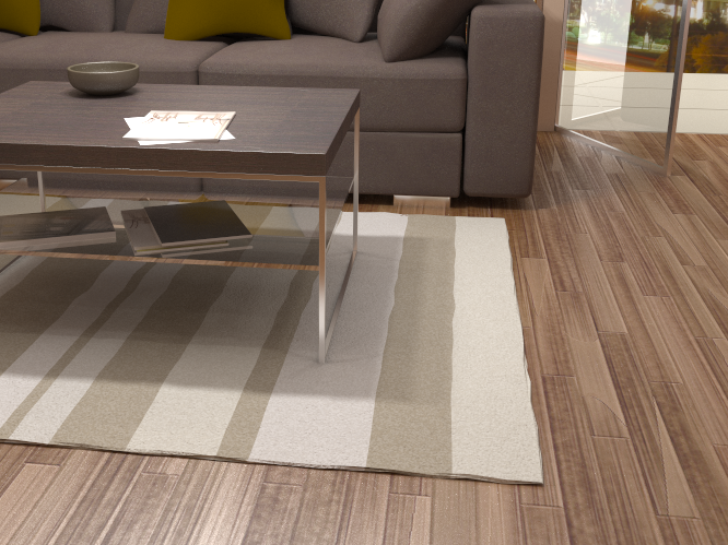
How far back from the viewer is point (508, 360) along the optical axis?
2.52 metres

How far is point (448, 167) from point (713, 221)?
3.27ft

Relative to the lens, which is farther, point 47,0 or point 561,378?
point 47,0

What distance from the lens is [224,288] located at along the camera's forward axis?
9.65 ft

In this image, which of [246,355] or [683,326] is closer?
[246,355]

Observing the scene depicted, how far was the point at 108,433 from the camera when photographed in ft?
7.01

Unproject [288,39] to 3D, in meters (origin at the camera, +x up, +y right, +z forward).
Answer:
(1.00, -0.33, 4.11)

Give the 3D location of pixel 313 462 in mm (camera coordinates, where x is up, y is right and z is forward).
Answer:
(-399, -108, 2055)

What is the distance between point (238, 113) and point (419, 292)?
76 centimetres

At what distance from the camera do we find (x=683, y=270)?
10.5 feet

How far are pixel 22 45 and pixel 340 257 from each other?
1742 millimetres

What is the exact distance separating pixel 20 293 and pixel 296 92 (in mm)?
1048

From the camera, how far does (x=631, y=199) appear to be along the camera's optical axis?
3.93 meters

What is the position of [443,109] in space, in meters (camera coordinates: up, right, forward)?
(0.61, 0.29, 3.62)

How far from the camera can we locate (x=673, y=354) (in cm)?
260

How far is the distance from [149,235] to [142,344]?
11.5 inches

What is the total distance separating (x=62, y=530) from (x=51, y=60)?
2372 mm

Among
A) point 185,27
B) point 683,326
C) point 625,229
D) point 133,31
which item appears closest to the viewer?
point 683,326

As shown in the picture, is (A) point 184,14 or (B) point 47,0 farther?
(B) point 47,0

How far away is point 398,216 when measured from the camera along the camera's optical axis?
3670mm

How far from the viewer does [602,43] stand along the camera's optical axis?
15.1ft

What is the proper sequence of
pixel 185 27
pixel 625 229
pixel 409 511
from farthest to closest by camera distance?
pixel 185 27 → pixel 625 229 → pixel 409 511

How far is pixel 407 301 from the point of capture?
2.88 m
